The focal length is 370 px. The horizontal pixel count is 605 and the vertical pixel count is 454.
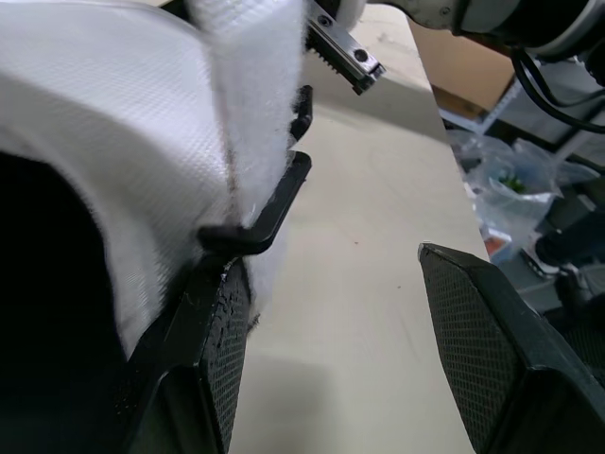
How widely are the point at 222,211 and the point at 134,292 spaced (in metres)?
0.021

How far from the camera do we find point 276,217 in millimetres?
79

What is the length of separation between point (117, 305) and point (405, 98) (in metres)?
0.239

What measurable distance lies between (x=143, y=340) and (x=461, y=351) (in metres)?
0.061

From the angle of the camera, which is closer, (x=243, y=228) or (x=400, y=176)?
(x=243, y=228)

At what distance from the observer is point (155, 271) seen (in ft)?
0.222

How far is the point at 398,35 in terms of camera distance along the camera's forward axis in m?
0.336

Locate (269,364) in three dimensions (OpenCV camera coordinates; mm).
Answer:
(-10, 39, 106)

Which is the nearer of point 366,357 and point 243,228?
point 243,228

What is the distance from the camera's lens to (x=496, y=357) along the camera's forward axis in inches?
2.48

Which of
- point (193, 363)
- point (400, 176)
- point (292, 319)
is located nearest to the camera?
point (193, 363)

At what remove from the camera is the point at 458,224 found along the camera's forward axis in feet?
0.624

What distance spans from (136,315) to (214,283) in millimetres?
15

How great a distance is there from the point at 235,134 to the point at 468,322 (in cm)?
5.6

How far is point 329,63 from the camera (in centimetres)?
15.5

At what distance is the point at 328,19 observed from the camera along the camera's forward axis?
14.9 cm

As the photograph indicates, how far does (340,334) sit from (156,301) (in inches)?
2.77

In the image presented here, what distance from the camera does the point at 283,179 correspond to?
9.0 cm

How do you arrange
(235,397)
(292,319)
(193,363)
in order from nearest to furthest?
(193,363) → (235,397) → (292,319)

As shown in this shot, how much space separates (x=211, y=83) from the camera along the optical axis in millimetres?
59

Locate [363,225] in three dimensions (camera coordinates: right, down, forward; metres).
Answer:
(0.026, -0.001, 0.163)

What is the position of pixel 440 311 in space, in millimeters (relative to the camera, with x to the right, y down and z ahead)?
(33, 20, 90)

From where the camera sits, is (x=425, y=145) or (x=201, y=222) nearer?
(x=201, y=222)
